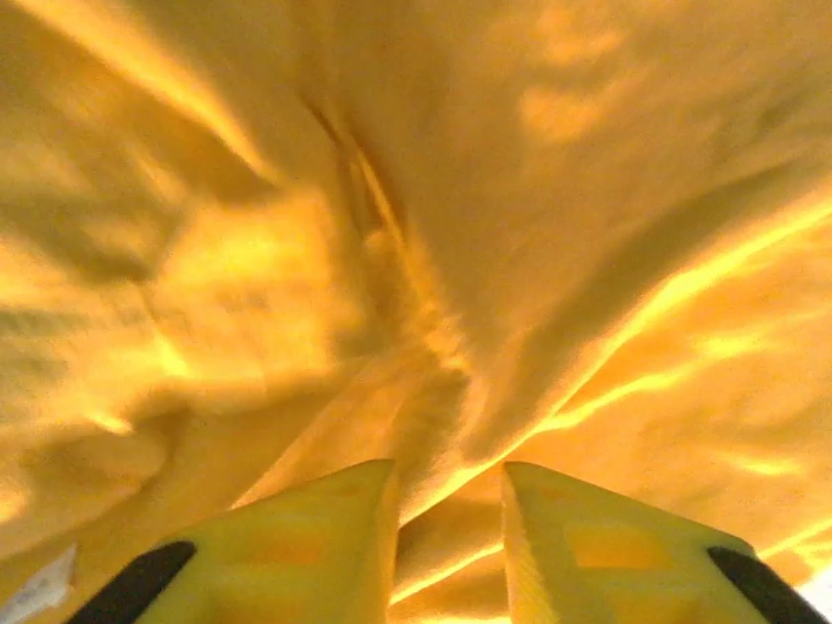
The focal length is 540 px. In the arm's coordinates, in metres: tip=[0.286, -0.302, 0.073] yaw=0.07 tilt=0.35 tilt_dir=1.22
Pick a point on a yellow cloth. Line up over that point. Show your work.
Yellow cloth: at (448, 219)
Going straight down, the gripper lands at: (420, 389)
Gap right in the picture ≈ 0.007 m
Gap up in the picture ≈ 0.046 m
Picture right, in the arm's axes = (cos(yaw), sin(yaw)) = (cos(0.07), sin(0.07)) = (0.998, 0.070)
Picture up, in the arm's axes = (-sin(yaw), cos(yaw)) = (-0.070, 0.998)
Move = gap right × picture right + gap up × picture up = 0.007 × (0.998, 0.070) + 0.046 × (-0.070, 0.998) = (0.004, 0.046) m
Target = tip + move = (0.286, -0.302) + (0.004, 0.046) = (0.290, -0.256) m
Length of the move = √(0.004² + 0.046²) = 0.046 m
Lined up before moving (within 0.02 m)? 0.046 ≥ 0.02, so no
